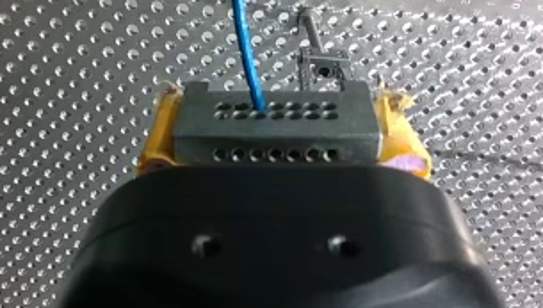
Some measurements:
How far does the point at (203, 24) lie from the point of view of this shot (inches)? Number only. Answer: 16.8
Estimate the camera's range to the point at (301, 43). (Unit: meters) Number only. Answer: 0.436
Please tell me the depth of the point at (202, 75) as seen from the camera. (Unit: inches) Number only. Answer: 17.6
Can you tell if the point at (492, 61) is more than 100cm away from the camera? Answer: no
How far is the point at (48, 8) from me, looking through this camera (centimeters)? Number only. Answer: 41.7
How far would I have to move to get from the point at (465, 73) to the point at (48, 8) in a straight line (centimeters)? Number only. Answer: 34.2
